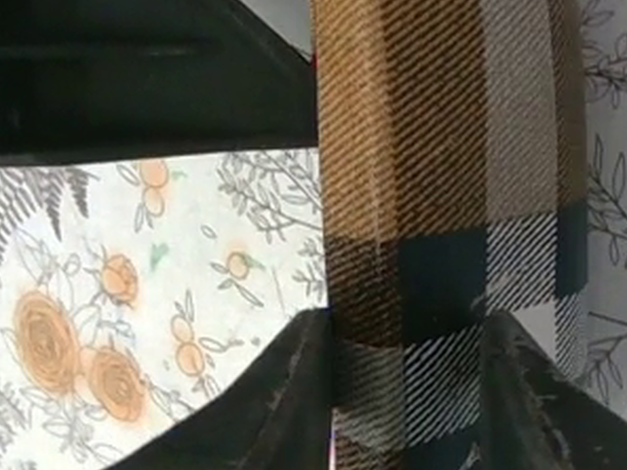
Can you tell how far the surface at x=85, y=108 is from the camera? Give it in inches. 8.0 inches
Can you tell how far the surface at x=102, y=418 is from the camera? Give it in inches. 13.3 inches
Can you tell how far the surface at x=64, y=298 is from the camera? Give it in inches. 13.3 inches
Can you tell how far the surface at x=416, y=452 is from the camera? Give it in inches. 5.6 inches
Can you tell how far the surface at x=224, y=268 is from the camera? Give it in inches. 11.0 inches
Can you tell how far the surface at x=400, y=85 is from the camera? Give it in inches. 5.2 inches
